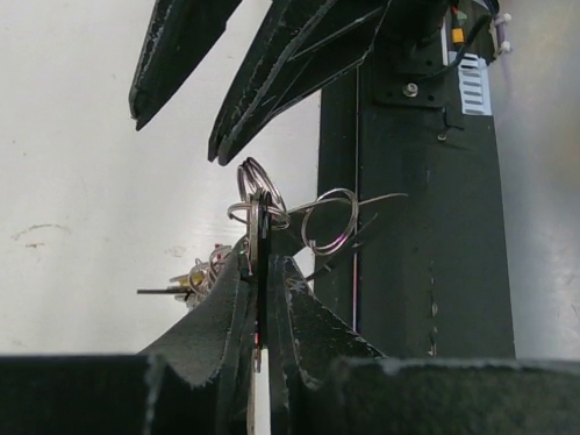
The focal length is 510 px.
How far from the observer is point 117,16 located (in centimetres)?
48.4

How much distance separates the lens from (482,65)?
495 mm

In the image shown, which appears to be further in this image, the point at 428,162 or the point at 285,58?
the point at 428,162

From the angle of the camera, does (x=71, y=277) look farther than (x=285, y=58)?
Yes

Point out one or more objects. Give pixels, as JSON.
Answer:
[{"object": "small silver ring", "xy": [258, 182]}]

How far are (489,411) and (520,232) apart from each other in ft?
1.488

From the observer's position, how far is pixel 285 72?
6.30 inches

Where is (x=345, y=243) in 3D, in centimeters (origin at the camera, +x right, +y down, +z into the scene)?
(4.6, 2.2, 42.8)

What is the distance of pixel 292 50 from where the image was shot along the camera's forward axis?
5.88 inches

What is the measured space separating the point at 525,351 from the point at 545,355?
16 mm

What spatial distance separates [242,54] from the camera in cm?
48.2

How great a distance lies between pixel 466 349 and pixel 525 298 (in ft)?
0.231

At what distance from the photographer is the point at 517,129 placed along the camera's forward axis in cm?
48.0

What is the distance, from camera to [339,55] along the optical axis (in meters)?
0.180

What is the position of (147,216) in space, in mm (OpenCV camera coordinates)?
(-120, -1, 420)

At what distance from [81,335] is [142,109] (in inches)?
11.04

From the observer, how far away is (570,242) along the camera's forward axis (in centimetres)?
44.6

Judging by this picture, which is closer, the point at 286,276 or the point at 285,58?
the point at 286,276
